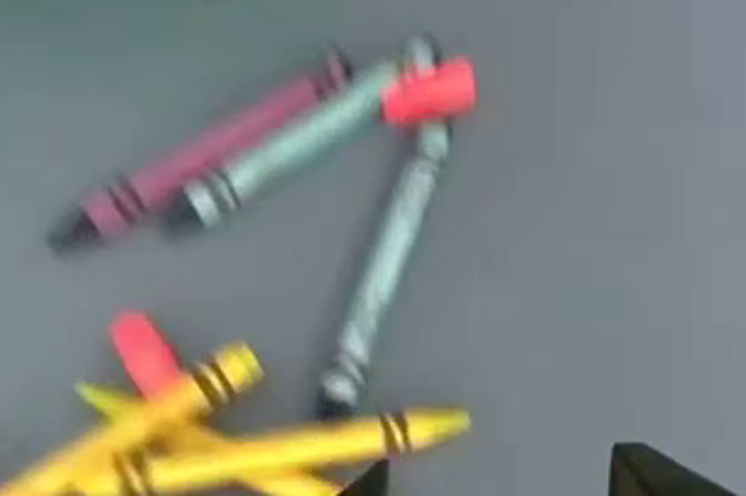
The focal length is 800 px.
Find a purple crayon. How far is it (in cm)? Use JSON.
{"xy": [136, 197], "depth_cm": 20.5}
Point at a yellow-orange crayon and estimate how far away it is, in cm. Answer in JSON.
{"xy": [146, 477], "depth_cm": 17.6}
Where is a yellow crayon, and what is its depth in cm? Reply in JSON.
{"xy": [298, 489], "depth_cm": 18.8}
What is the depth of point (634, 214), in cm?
22.3
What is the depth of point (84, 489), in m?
0.17
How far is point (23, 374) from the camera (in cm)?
19.4
